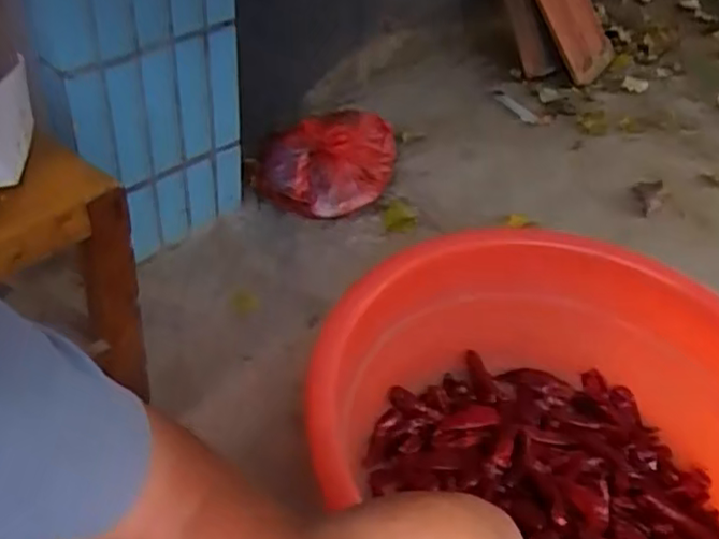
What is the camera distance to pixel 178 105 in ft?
3.46

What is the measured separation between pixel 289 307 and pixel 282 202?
228mm

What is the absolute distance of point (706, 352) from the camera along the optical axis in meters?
0.91

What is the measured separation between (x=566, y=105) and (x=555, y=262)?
26.82 inches

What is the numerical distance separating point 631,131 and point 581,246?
0.60 metres

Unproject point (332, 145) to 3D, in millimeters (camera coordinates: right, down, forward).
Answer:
(-46, -213, 1220)

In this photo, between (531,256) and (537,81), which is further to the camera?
(537,81)

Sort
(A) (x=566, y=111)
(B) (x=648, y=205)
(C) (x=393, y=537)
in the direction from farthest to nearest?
1. (A) (x=566, y=111)
2. (B) (x=648, y=205)
3. (C) (x=393, y=537)

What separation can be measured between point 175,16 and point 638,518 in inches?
34.42

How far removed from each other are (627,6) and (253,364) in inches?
51.24

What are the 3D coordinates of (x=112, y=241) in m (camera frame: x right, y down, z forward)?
(-0.233, -0.027, 0.671)

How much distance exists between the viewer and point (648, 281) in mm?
935

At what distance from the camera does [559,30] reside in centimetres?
153.5

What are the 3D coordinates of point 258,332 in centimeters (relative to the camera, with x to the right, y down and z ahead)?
(-15.3, 9.5, 107.5)

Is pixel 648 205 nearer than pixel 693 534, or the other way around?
pixel 693 534

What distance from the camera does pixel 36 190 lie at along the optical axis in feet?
2.06

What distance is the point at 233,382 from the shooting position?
39.85 inches

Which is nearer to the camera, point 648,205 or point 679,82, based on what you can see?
point 648,205

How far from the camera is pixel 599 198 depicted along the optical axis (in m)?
1.28

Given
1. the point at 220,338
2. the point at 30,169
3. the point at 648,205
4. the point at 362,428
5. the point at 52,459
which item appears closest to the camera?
the point at 52,459

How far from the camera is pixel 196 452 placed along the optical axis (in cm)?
36.8

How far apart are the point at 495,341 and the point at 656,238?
18.69 inches

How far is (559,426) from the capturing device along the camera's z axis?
0.95 m
